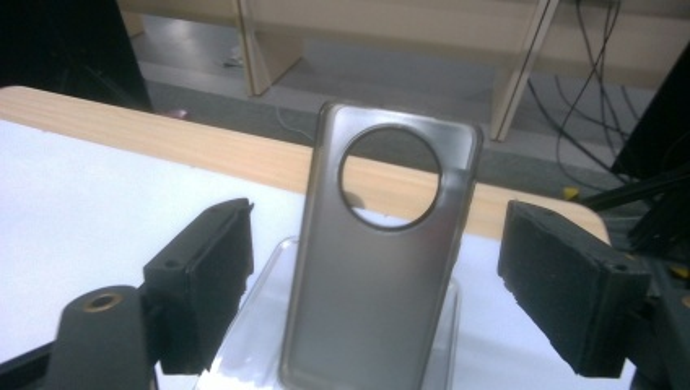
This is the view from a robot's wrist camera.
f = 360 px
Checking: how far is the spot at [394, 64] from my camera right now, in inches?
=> 84
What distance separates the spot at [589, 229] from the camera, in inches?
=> 13
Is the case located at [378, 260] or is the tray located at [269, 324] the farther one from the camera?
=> tray
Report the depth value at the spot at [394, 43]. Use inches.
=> 57
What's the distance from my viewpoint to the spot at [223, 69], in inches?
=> 80
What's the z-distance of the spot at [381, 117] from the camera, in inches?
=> 7
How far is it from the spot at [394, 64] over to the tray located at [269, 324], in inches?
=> 84
